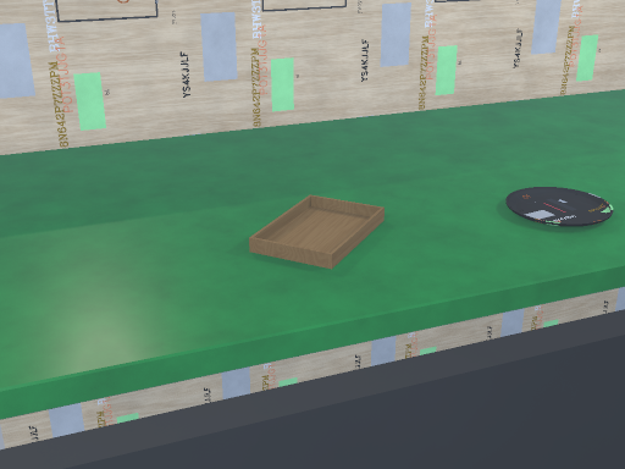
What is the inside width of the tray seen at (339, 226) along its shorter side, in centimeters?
9.5cm
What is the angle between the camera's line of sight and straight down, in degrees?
67°
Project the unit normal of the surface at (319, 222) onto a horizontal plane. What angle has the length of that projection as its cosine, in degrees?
90°
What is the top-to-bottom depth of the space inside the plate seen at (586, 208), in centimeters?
0.8cm
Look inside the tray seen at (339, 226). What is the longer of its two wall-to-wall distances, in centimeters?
14.6cm
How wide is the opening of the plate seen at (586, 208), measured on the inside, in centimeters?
12.5cm
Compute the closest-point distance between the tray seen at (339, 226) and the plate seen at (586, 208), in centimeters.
15.8cm
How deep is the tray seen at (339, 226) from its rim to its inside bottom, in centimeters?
1.4cm
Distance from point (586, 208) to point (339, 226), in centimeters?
32.1cm
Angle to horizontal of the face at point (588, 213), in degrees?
0°
